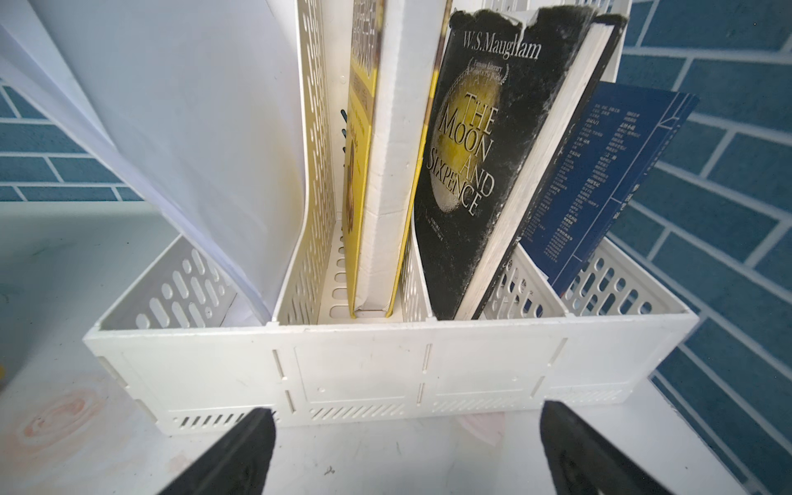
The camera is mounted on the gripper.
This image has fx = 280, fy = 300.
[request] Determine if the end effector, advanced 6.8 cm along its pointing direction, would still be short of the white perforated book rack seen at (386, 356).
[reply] Nope.
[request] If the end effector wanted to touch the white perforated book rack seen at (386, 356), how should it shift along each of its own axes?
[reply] Left: 0.7 cm, down: 2.9 cm, forward: 5.2 cm.
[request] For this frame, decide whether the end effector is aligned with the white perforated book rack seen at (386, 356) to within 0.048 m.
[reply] Yep.
